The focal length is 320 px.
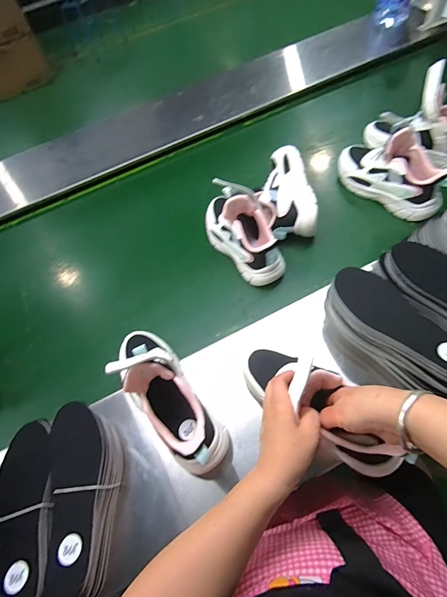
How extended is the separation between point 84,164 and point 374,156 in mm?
761

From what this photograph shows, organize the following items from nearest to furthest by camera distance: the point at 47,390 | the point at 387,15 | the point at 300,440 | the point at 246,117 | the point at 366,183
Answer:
the point at 300,440, the point at 47,390, the point at 366,183, the point at 246,117, the point at 387,15

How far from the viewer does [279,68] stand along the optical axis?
0.992 meters

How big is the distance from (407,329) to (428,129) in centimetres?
48.2

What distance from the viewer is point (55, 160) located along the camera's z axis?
898 millimetres

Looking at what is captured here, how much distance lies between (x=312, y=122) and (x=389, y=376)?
2.379ft

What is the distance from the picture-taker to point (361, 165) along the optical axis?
66.5cm

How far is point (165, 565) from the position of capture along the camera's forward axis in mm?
287

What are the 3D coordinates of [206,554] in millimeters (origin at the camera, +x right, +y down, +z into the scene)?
(-16, 229, 286)

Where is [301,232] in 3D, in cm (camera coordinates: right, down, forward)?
(15.1, -12.9, 62.0)

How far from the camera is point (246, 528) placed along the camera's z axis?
299 millimetres

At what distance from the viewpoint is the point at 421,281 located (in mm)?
640

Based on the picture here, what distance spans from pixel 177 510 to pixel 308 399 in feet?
0.763

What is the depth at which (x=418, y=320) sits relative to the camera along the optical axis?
41.9cm

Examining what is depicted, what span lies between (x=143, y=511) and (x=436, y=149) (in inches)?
33.23

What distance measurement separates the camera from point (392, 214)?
0.655m

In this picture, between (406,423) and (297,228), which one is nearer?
(406,423)

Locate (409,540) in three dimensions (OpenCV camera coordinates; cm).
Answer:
(24.0, 31.3, 41.3)

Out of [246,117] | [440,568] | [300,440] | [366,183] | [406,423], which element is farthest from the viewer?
[246,117]

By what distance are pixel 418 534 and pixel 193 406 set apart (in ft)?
1.157

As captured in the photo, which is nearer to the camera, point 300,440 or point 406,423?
point 406,423

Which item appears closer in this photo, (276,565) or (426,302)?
(276,565)

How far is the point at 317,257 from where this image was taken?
0.627 m
